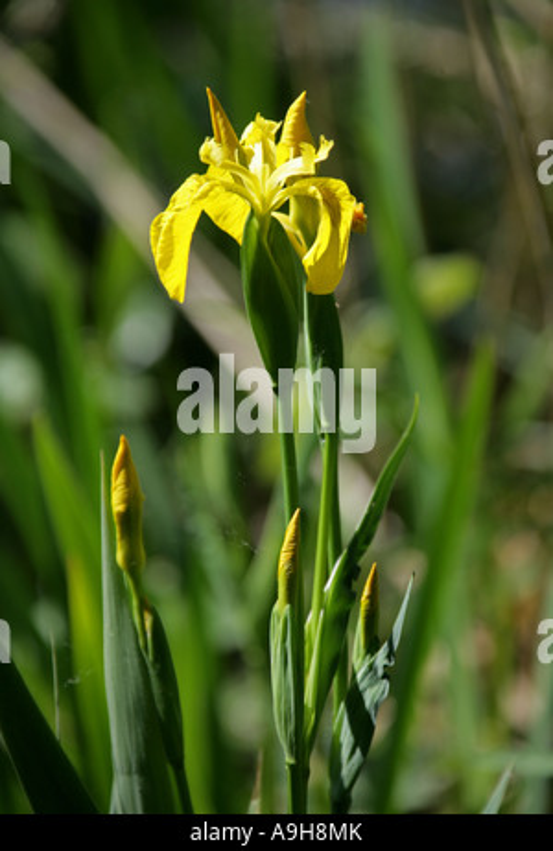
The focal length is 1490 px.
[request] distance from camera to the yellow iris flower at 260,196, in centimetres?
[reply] The depth is 57 centimetres.
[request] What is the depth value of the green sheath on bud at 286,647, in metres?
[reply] 0.58 metres.
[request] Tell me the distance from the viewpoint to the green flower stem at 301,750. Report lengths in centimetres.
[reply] Around 59 centimetres.
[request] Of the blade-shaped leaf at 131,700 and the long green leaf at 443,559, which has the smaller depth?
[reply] The nearer one is the blade-shaped leaf.
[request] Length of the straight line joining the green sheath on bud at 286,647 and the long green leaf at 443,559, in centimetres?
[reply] ~30 centimetres
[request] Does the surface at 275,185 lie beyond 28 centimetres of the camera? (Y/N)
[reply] Y
